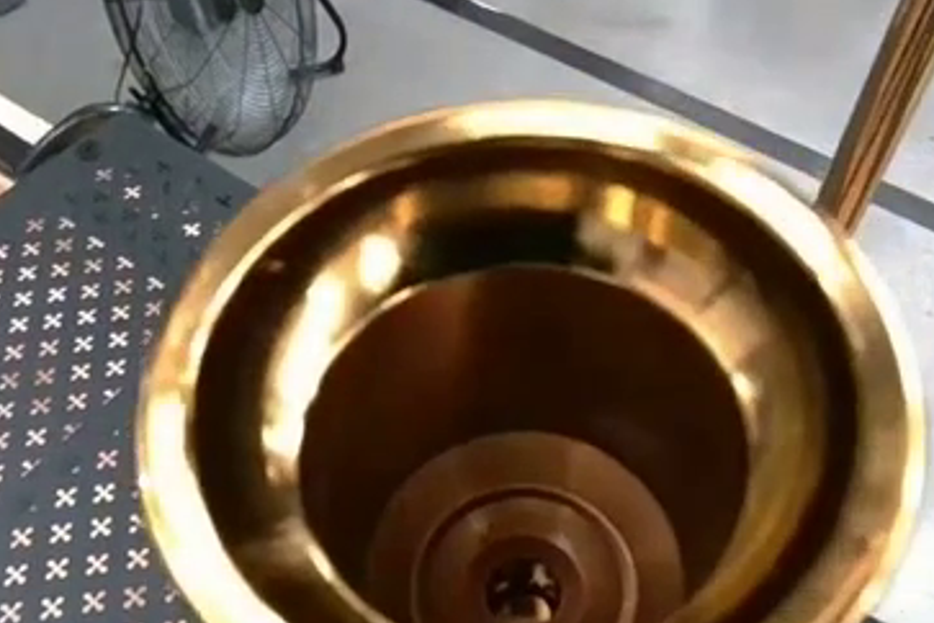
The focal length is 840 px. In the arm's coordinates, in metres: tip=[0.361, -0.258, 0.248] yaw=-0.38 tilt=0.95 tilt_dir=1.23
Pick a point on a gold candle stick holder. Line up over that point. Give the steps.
Gold candle stick holder: at (521, 415)
Spot straight below the gripper: (563, 562)
Error right in the image ≈ -0.005 m
Error up in the image ≈ 0.007 m
Image right, in the arm's axes = (cos(yaw), sin(yaw)) = (cos(-0.38), sin(-0.38)) = (0.929, -0.371)
Image up, in the arm's axes = (-sin(yaw), cos(yaw)) = (0.371, 0.929)
Move = error right × image right + error up × image up = -0.005 × (0.929, -0.371) + 0.007 × (0.371, 0.929) = (-0.002, 0.008) m
New position = tip + move = (0.361, -0.258) + (-0.002, 0.008) = (0.359, -0.250) m
Distance to move = √((-0.002)² + 0.008²) = 0.008 m
Lined up before the move (within 0.02 m)? 0.008 < 0.02, so yes
